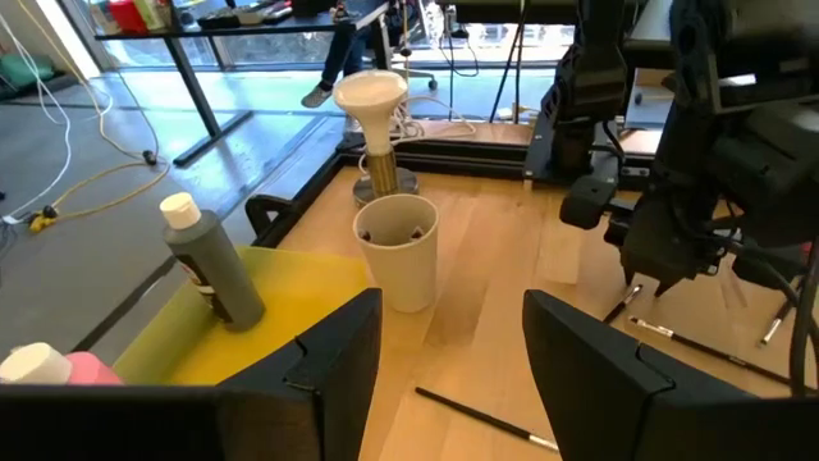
In standard image pixel coordinates, would the check x(the white cap near (181, 210)) < x(the beige cup) pass?
Yes
If a sheet were pulled sideways across the picture so it covered the beige cup before the white cap near (181, 210), which side would it come from, right or left?
Right
